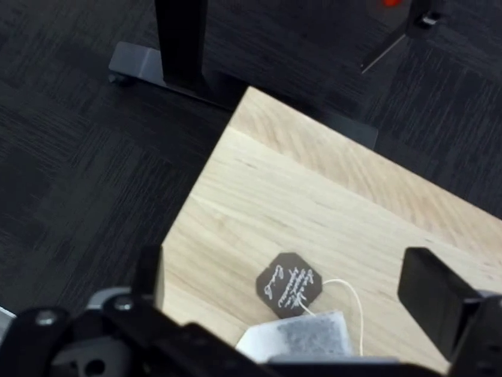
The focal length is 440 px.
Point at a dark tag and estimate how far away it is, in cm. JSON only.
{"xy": [289, 285], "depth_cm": 21.7}
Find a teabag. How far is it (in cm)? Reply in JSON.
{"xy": [312, 334], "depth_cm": 20.6}
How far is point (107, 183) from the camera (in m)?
1.075
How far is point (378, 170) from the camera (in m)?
0.226
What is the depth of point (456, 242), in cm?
22.3
